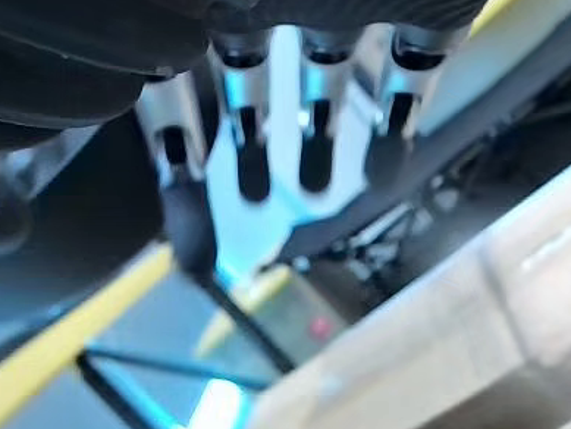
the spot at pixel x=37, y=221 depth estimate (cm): 13
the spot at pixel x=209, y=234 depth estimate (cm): 14
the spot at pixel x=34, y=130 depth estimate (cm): 7
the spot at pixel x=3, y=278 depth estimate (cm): 13
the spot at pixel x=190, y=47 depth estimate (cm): 7
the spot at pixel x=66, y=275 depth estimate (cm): 14
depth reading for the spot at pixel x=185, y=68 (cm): 7
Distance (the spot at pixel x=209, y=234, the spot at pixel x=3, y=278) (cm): 6
